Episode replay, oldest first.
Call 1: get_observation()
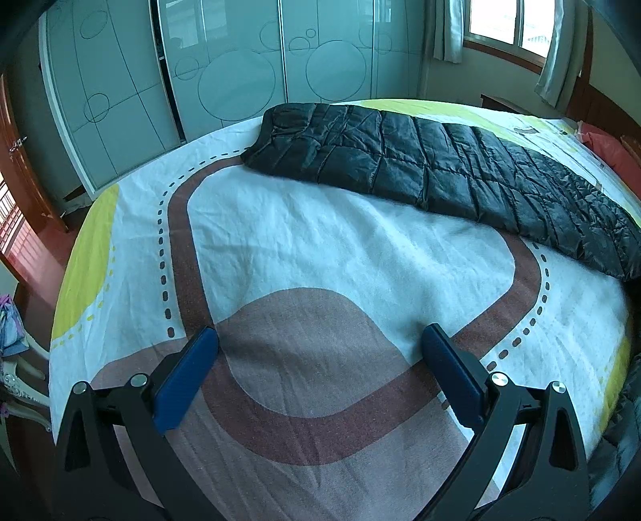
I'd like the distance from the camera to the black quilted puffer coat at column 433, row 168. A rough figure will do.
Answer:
7 inches
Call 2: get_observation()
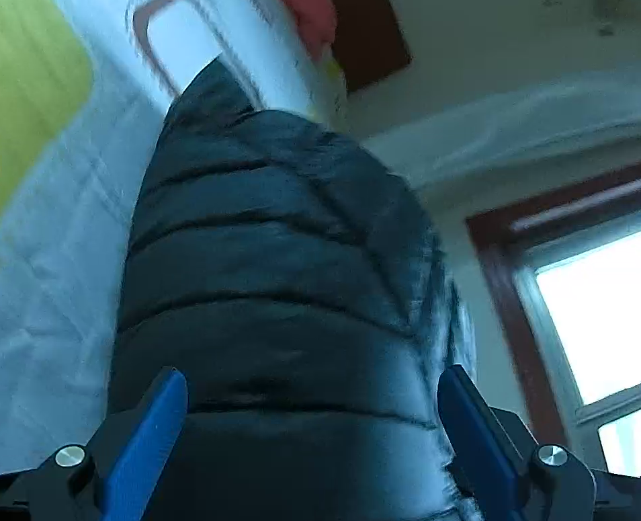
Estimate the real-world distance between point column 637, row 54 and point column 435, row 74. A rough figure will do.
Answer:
39 inches
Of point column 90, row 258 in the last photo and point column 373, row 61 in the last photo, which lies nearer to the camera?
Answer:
point column 90, row 258 in the last photo
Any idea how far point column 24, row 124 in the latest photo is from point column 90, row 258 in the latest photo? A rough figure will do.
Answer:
3 inches
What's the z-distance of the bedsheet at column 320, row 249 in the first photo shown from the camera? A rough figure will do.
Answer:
6 inches
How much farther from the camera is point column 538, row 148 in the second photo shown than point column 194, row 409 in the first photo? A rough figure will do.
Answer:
38 inches
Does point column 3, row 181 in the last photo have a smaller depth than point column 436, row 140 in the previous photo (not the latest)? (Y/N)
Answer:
Y
